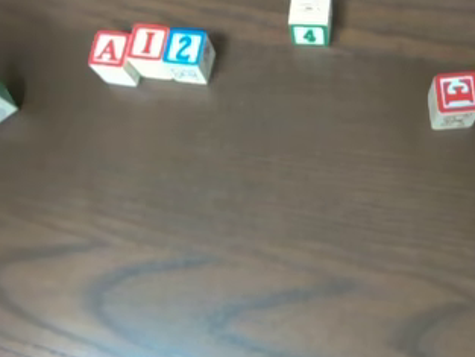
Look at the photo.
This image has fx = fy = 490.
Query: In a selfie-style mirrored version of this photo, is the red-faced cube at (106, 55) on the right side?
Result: yes
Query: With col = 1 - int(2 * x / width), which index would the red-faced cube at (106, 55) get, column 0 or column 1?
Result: column 1
